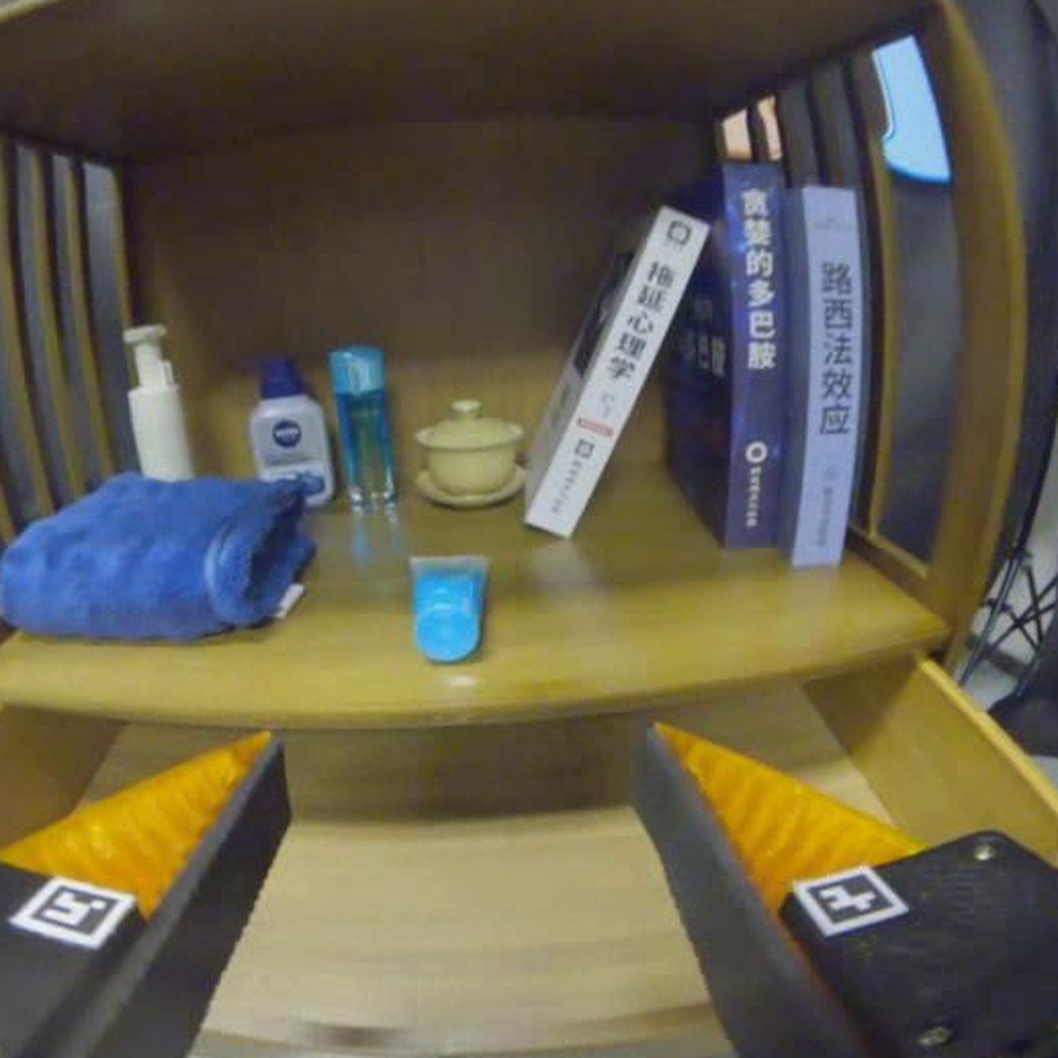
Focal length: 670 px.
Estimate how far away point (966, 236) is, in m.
0.225
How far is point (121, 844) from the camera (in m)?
0.088
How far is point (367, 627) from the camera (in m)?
0.347
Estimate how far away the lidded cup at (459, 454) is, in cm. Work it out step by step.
Real span ≈ 7.5 cm
Edges: (420, 454), (520, 454)
Span in pixels = 520 - 420 = 100 px
Depth = focal length · real span / span in pixels = 670 · 7.5 / 100 = 50.2 cm
